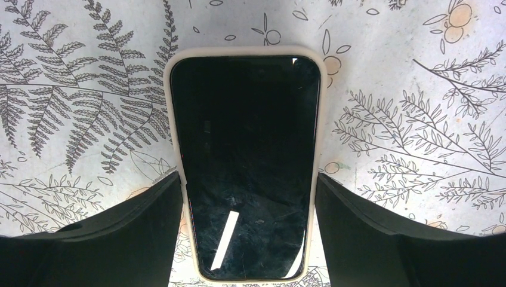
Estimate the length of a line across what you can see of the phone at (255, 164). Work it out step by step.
Real size ~ 7.8 cm
Edges: (177, 166), (317, 163)
Size in pixels = sqrt((317 - 177)**2 + (166 - 163)**2) = 140 px
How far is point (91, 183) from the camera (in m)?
0.153
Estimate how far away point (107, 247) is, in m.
0.061
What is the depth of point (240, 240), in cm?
16.7
